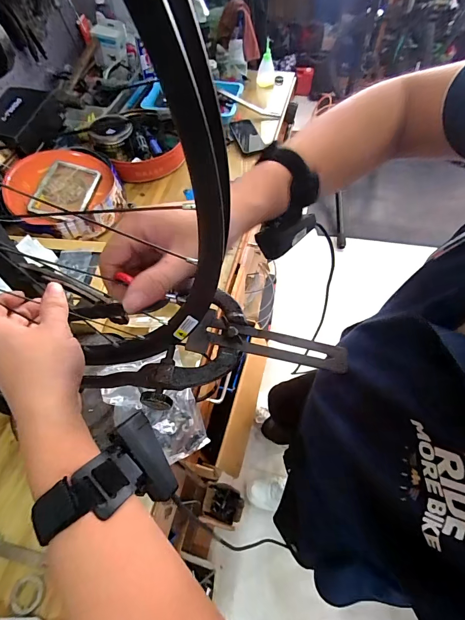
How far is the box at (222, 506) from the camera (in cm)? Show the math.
Edge pixels: (226, 483), (214, 525)
Actual size ≈ 15.2 cm
Size in the image = √((226 − 214)² + (525 − 483)²) = 44 px
Focal length ≈ 340 px
Depth = focal length × actual size / size in the image = 340 × 15.2 / 44 = 117.5 cm
